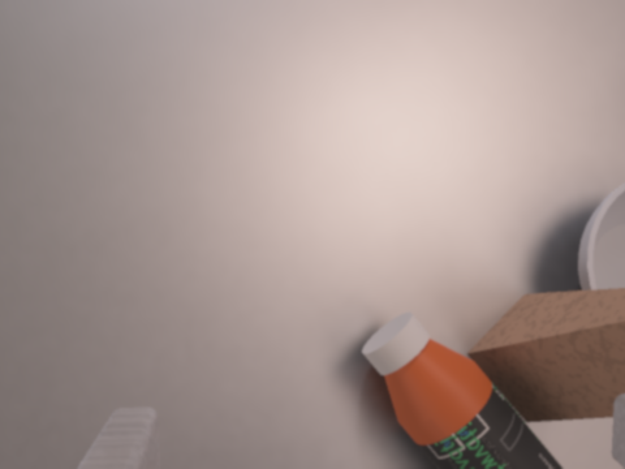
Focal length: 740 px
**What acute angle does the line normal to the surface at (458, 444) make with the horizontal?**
roughly 56 degrees

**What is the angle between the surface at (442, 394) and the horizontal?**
roughly 25 degrees

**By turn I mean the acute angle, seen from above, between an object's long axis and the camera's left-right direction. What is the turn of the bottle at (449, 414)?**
roughly 49 degrees

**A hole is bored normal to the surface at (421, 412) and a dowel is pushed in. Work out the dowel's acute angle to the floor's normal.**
roughly 51 degrees

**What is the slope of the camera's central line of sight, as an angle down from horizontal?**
roughly 74 degrees

